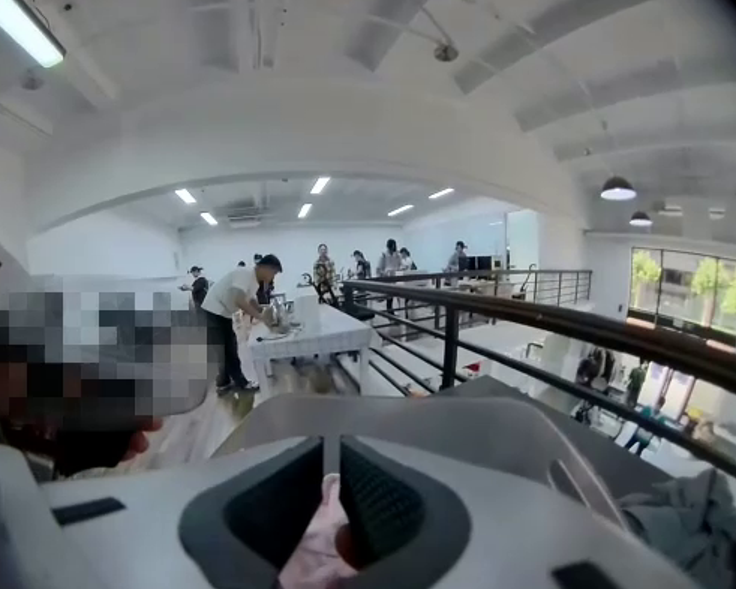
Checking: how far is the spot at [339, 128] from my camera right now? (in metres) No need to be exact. 2.14m
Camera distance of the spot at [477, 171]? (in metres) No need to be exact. 2.98m
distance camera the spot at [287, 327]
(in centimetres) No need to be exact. 143cm
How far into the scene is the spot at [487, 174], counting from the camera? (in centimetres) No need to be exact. 307cm
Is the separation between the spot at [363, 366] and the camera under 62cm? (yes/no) no
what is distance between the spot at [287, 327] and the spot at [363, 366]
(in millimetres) 588mm
